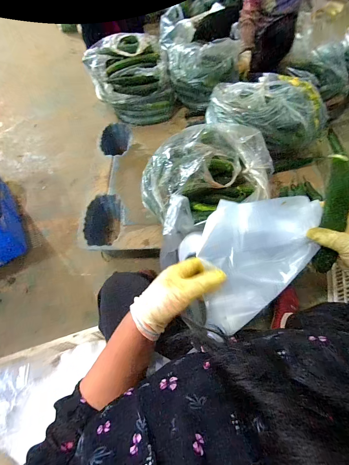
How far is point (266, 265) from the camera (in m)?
0.320
